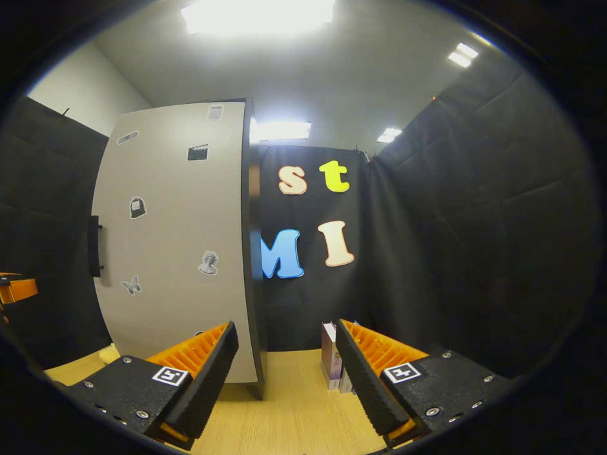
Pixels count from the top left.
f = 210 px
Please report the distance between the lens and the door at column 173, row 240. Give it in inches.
The depth is 13.9 inches.
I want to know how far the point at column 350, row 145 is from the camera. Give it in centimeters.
The camera is 309.0 centimeters from the point at column 350, row 145.
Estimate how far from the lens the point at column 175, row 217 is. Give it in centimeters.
The point at column 175, row 217 sits about 35.7 centimeters away.
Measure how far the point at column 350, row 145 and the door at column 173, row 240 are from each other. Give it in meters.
3.318 meters or so.
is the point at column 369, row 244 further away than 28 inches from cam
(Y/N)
Y.
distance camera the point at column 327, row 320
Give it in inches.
39.8 inches or so.
